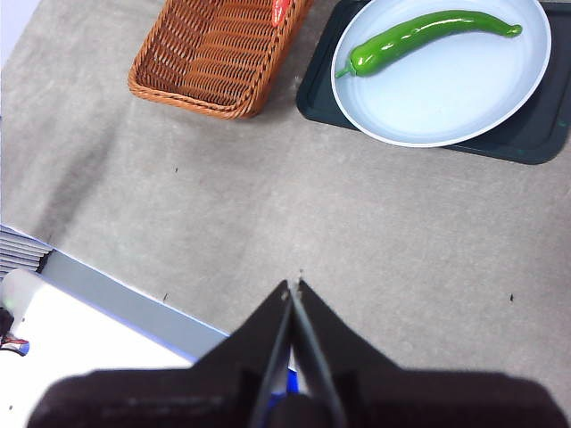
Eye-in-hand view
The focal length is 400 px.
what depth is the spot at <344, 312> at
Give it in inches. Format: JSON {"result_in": 14.9}
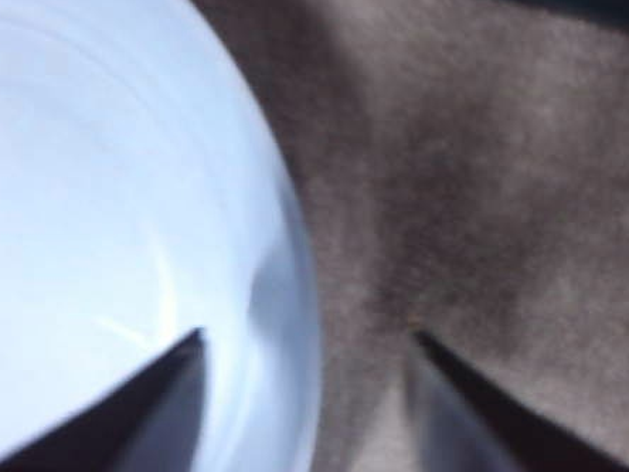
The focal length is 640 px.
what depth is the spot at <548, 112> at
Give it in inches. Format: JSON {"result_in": 5.0}
